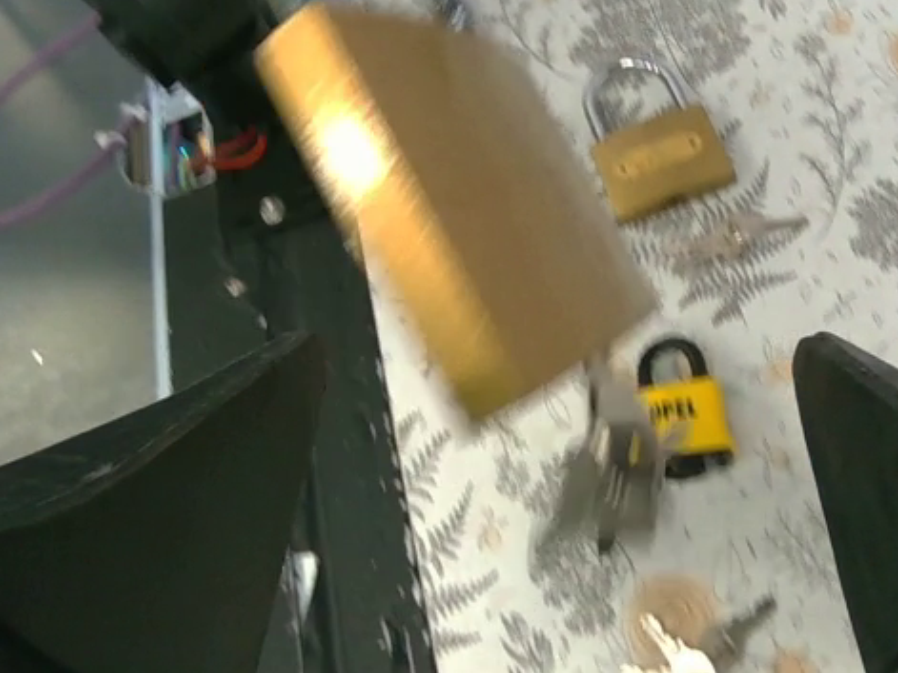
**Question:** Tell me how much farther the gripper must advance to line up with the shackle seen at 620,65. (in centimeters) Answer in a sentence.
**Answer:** The approach-axis offset between the TCP and the shackle seen at 620,65 is 31.7 cm.

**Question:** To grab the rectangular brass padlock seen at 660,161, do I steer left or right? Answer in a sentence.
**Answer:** To reach the rectangular brass padlock seen at 660,161, the hand has to go right.

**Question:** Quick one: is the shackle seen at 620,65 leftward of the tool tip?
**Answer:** No.

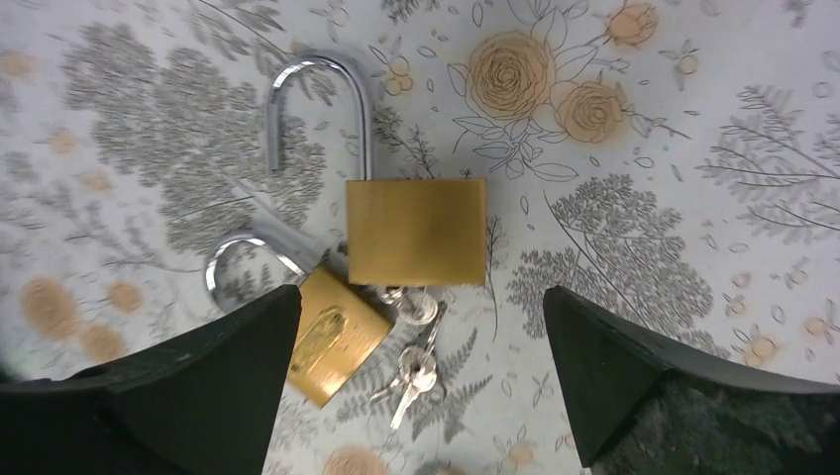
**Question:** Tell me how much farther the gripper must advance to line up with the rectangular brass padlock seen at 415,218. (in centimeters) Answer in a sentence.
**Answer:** The approach-axis offset between the TCP and the rectangular brass padlock seen at 415,218 is 5.1 cm.

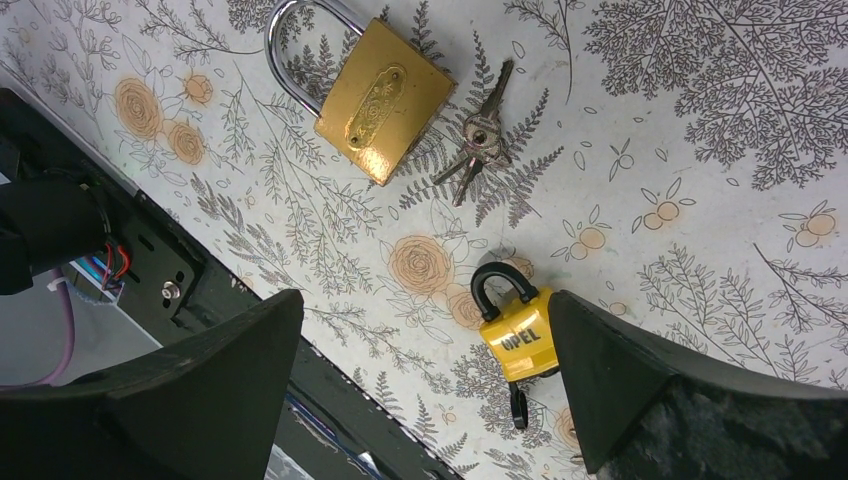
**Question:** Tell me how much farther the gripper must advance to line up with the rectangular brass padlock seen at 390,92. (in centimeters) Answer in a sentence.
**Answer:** The approach-axis offset between the TCP and the rectangular brass padlock seen at 390,92 is 10.9 cm.

